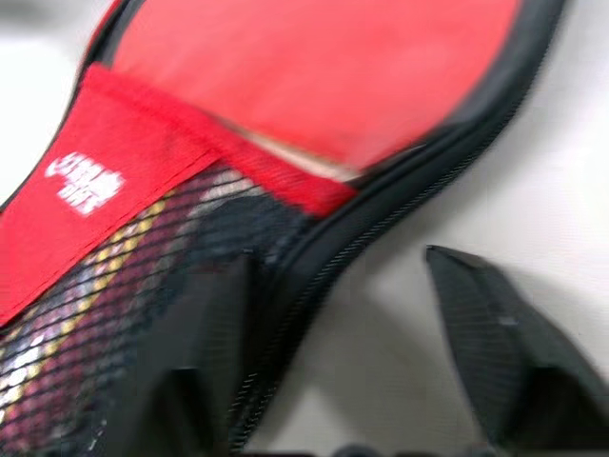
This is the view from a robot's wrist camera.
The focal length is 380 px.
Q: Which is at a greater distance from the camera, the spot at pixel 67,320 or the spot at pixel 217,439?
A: the spot at pixel 67,320
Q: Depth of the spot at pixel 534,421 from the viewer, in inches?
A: 2.6 inches
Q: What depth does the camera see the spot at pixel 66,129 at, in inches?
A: 5.2 inches
